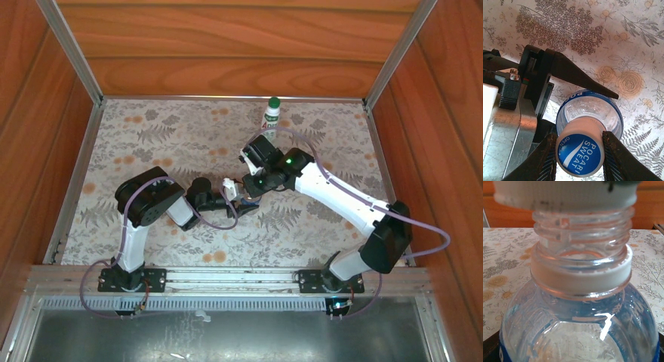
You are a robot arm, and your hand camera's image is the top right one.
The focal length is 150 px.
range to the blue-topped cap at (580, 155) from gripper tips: 1.1 centimeters
